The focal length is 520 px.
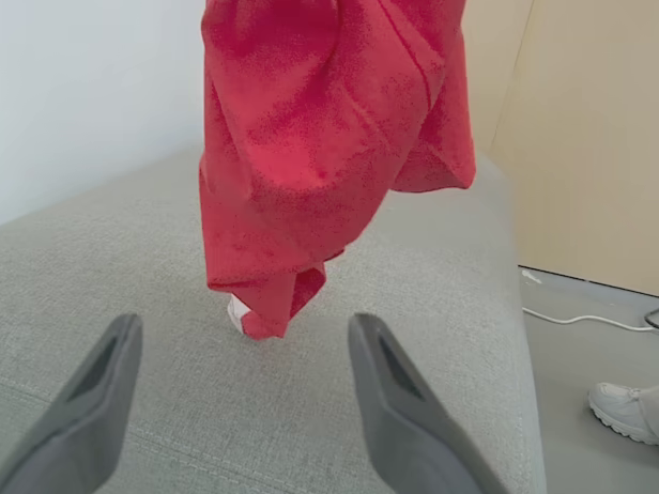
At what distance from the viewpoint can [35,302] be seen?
0.360m

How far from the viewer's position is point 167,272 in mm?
428

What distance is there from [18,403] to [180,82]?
2.792 feet

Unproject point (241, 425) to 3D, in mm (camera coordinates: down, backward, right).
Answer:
(111, -308, -53)

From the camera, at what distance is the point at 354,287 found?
0.459m

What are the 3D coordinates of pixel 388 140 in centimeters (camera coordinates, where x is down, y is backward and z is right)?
(-4.4, -22.8, 2.4)

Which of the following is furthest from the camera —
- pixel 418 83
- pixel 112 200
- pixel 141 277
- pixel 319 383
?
pixel 112 200

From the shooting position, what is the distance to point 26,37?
2.061ft

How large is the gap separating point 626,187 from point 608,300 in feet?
1.059

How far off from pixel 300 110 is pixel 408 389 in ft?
0.520

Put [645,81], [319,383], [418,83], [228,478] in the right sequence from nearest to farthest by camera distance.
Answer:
[418,83] < [228,478] < [319,383] < [645,81]

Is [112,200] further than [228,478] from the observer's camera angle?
Yes

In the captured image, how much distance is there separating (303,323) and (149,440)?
14.7 centimetres

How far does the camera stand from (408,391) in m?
0.094

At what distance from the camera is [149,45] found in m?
0.906

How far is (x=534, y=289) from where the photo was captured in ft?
5.182

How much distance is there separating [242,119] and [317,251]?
0.069m

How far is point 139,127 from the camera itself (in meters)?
0.927

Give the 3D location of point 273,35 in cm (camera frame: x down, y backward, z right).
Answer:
(-8.5, -21.7, -2.3)

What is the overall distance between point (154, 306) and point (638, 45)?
1532 mm

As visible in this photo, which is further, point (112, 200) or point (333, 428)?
point (112, 200)

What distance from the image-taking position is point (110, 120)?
2.732 ft

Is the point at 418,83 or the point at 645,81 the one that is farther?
the point at 645,81
